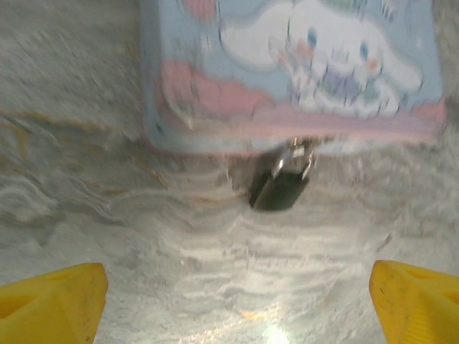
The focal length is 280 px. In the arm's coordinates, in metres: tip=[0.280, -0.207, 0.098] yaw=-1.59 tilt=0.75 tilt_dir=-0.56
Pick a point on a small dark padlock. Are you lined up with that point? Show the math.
Small dark padlock: at (281, 185)
Going straight down, the gripper lands at: (176, 253)
Error right in the image ≈ 0.058 m
Error up in the image ≈ 0.041 m
Image right, in the arm's axes = (cos(yaw), sin(yaw)) = (cos(-1.59), sin(-1.59)) = (-0.019, -1.000)
Image up, in the arm's axes = (-sin(yaw), cos(yaw)) = (1.000, -0.019)
Move = error right * image right + error up * image up = 0.058 * (-0.019, -1.000) + 0.041 * (1.000, -0.019) = (0.040, -0.059) m
Target = tip + move = (0.280, -0.207) + (0.040, -0.059) = (0.320, -0.266) m
Distance to move = sqrt(0.040^2 + (-0.059)^2) = 0.071 m
Lined up (within 0.02 m)? 0.071 >= 0.02, so no
